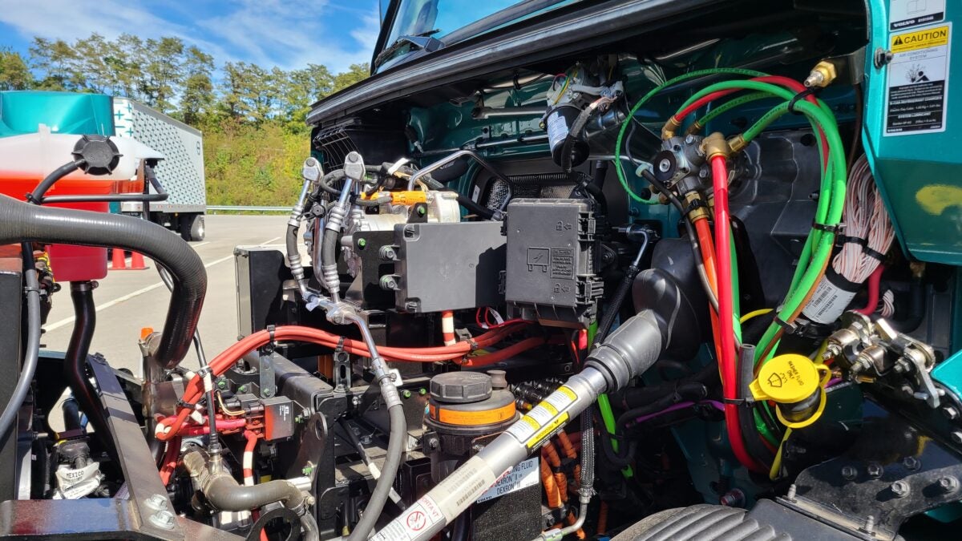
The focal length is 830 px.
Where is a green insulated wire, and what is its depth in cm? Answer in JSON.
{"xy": [645, 100], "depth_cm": 155.4}
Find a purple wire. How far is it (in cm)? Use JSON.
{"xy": [677, 408], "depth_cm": 162.9}
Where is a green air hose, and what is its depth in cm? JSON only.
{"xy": [826, 199], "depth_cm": 129.5}
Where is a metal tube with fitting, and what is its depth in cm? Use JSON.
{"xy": [451, 159], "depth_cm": 208.6}
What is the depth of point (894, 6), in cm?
119.5
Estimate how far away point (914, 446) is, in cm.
124.0
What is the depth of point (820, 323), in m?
1.330
